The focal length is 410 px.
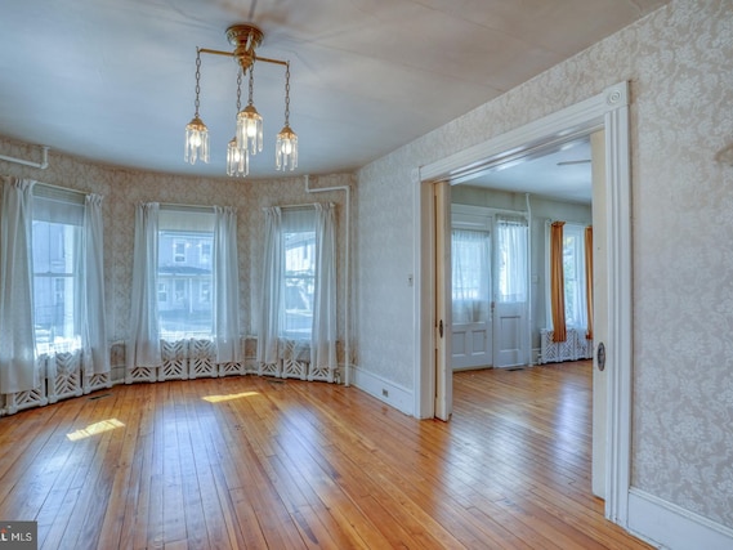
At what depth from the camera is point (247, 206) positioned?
18.9 ft

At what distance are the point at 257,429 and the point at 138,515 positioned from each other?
53.8 inches

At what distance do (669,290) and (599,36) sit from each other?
143 centimetres

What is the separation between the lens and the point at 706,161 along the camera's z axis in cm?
191

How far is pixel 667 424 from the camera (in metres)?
2.04

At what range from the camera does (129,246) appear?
5.17 meters

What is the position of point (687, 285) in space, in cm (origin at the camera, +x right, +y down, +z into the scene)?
(151, 5, 197)

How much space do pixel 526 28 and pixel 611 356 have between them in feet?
5.95

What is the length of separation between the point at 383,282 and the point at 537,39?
2770mm

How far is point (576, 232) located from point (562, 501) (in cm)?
579

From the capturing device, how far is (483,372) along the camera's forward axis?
611cm

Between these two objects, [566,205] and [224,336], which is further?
[566,205]

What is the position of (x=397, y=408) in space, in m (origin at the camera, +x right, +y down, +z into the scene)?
(0.31, 1.36, 4.20)

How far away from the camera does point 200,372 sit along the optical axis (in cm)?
544

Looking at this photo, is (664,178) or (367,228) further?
(367,228)

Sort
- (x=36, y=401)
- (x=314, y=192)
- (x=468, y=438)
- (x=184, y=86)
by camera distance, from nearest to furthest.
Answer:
(x=184, y=86) → (x=468, y=438) → (x=36, y=401) → (x=314, y=192)

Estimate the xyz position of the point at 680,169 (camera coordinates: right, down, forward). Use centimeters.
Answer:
(150, -50, 200)

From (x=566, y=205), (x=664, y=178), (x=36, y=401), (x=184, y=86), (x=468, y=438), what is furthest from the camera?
(x=566, y=205)

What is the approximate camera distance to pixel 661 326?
6.79 feet

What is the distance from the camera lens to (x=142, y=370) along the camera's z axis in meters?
5.18

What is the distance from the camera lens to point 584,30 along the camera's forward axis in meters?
2.24

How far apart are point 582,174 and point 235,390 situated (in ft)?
16.8

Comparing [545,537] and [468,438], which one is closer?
[545,537]
